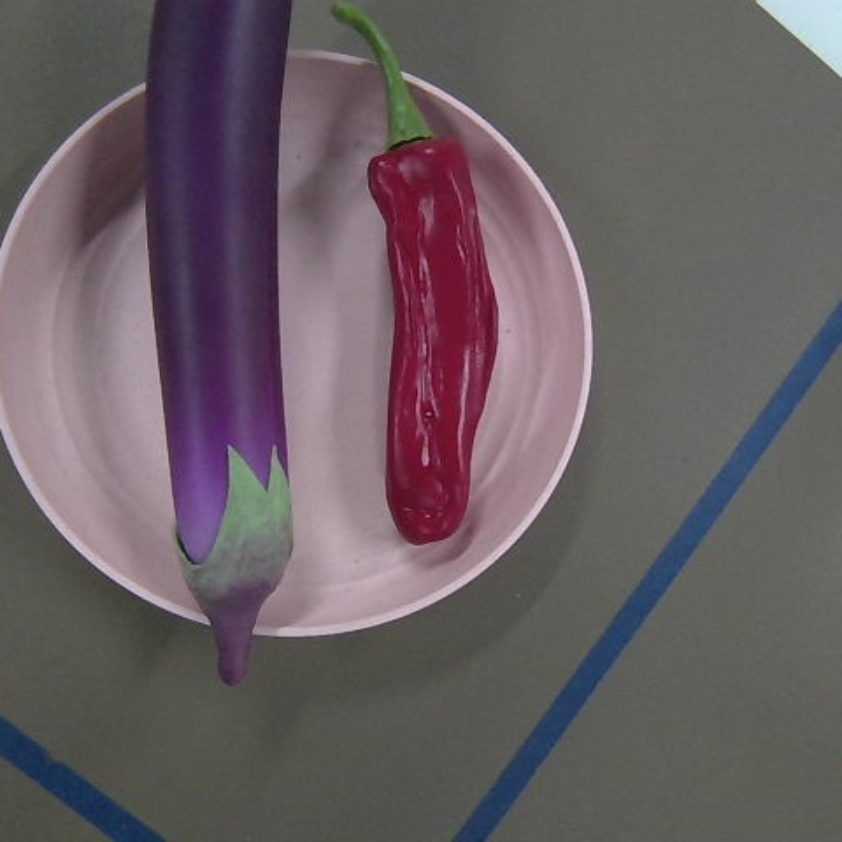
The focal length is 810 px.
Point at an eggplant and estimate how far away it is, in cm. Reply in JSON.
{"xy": [220, 51], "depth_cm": 23.7}
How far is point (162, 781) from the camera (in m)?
0.28
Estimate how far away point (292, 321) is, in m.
0.29
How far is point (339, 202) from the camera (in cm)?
30.0
